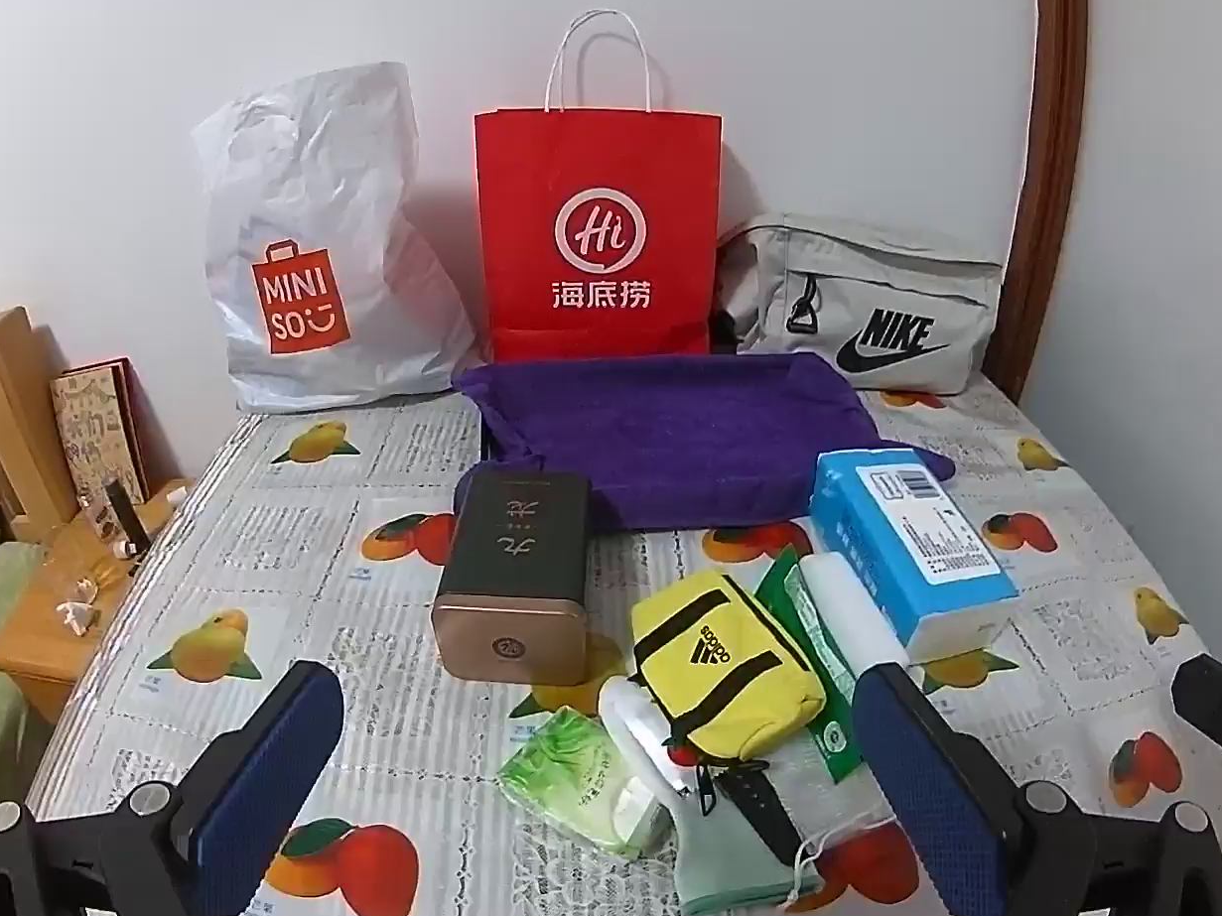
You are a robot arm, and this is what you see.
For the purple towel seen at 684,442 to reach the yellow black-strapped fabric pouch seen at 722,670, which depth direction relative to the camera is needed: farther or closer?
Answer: closer
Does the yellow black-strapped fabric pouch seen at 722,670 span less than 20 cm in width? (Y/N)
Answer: Y
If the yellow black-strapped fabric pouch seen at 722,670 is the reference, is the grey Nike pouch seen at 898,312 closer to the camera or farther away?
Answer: farther
